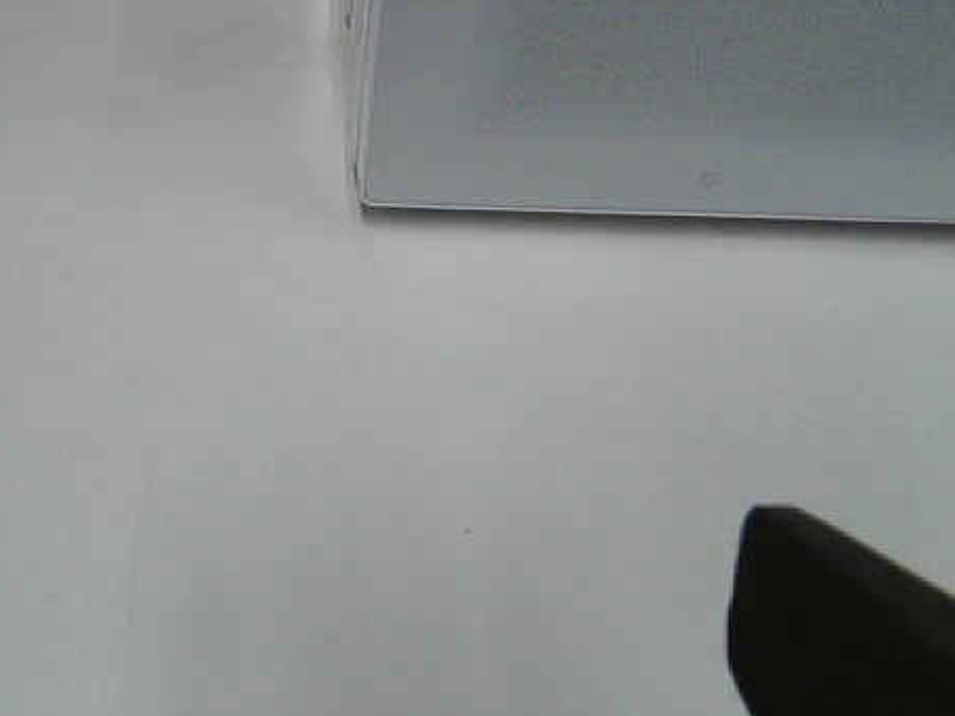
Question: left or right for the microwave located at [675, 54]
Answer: right

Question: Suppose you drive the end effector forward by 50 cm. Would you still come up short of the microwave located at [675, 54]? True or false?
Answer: false

